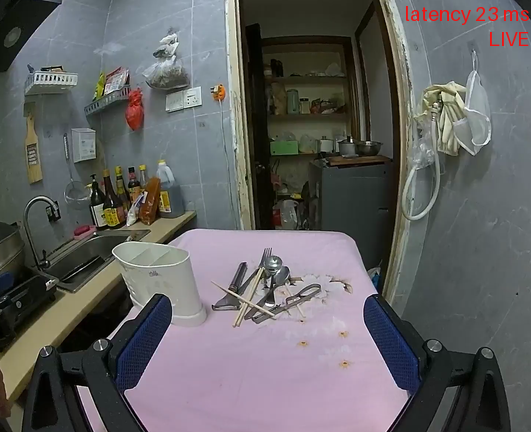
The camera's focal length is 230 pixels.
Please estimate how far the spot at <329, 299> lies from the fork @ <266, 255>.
22.3 centimeters
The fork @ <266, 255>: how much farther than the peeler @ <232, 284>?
11.7 centimeters
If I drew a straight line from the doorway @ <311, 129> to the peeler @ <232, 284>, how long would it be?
197.2 centimeters
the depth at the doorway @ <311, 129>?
207.9 centimeters
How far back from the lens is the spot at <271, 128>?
212.0 centimeters
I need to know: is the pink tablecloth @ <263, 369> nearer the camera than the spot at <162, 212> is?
Yes
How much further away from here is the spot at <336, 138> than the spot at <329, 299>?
160.3 centimeters
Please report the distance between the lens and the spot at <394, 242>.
95.2 centimeters
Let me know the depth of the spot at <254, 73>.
150.3 centimeters
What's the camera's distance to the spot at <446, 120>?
53.0 centimeters
